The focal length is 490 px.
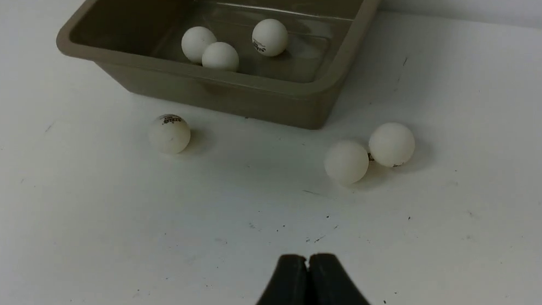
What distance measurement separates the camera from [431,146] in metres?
0.457

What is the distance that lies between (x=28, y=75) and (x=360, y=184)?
0.457 m

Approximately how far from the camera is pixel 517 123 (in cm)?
45.2

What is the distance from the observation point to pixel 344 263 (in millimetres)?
405

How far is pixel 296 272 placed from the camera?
102 mm

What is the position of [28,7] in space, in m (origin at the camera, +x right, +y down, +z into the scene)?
(-0.354, -0.212, 0.747)

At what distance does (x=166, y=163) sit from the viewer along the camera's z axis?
0.510 meters

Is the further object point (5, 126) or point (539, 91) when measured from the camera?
point (5, 126)

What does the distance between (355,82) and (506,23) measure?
0.180 meters

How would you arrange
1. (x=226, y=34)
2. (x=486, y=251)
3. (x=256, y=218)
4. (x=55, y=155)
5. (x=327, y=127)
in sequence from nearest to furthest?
(x=486, y=251), (x=256, y=218), (x=327, y=127), (x=55, y=155), (x=226, y=34)

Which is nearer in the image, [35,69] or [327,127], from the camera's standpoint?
[327,127]

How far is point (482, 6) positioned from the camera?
20.93 inches

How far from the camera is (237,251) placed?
0.433m

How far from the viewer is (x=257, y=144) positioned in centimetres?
50.1

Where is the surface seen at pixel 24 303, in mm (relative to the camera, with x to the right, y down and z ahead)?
(-219, 134, 449)

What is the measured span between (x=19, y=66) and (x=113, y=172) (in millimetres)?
256

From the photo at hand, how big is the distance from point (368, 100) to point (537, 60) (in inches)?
6.79

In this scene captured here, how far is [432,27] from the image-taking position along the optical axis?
1.804 feet

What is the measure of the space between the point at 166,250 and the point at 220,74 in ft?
0.543

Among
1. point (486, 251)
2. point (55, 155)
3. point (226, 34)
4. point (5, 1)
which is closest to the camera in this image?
point (486, 251)

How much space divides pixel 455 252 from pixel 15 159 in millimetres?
466

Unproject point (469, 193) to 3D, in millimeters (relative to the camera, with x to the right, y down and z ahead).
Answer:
(171, 35, 420)

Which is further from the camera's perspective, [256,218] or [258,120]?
[258,120]
